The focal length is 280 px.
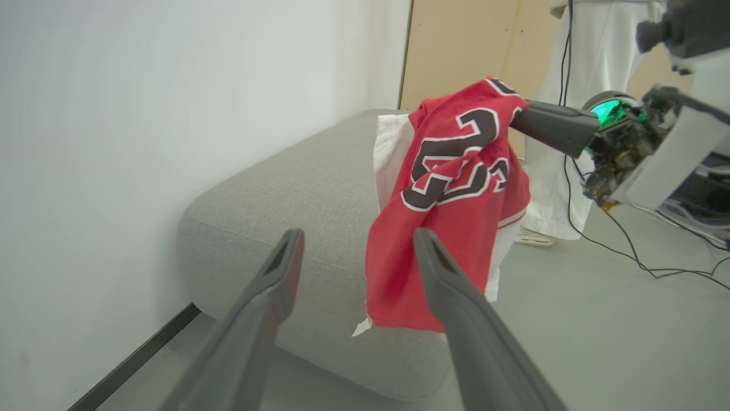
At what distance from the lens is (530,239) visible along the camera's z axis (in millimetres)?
1056

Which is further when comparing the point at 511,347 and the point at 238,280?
the point at 238,280

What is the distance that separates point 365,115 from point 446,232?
97.3cm

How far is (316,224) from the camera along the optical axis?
1.524 ft

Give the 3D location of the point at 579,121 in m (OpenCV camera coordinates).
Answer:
(0.146, -0.052, 0.186)

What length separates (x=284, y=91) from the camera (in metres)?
0.78

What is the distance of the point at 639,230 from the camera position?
1.21 meters

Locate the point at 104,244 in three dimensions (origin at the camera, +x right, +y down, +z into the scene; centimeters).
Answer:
(-44.8, 8.1, 46.4)

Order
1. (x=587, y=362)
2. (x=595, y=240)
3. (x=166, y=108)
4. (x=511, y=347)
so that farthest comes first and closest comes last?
1. (x=595, y=240)
2. (x=587, y=362)
3. (x=166, y=108)
4. (x=511, y=347)

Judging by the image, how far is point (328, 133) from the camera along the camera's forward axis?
0.86m

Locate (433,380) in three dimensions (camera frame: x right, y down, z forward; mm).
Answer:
(108, 284, 426)

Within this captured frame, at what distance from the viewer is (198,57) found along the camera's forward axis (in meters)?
0.54

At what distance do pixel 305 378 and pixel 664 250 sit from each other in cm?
146.8

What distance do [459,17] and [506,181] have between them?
5.216 feet

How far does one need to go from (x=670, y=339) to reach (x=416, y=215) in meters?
1.06

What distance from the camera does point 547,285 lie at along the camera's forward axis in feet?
2.91

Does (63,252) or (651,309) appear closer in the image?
(63,252)

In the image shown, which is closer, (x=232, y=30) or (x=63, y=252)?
(x=63, y=252)

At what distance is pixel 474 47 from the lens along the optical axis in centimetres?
147.9

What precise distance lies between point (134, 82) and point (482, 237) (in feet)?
1.87

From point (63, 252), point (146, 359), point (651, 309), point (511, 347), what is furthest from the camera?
point (651, 309)

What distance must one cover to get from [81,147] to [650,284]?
1556 millimetres

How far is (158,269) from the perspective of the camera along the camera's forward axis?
572 millimetres
